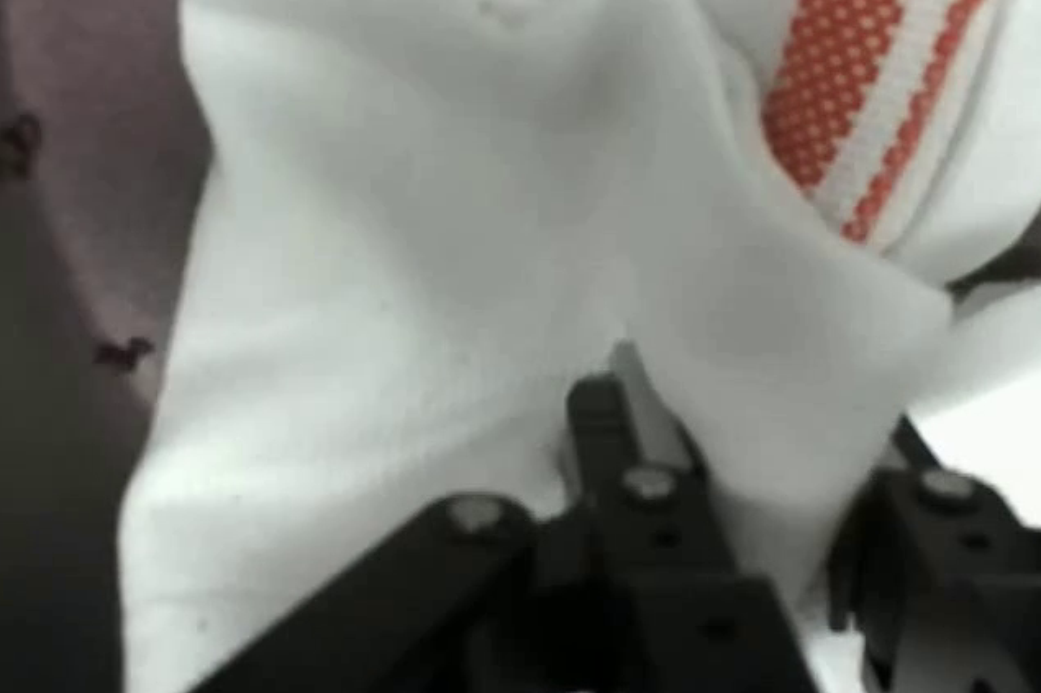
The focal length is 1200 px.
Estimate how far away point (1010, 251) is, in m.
0.183
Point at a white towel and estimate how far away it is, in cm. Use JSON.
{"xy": [654, 25], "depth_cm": 13.9}
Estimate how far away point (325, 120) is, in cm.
14.8
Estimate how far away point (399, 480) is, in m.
0.154
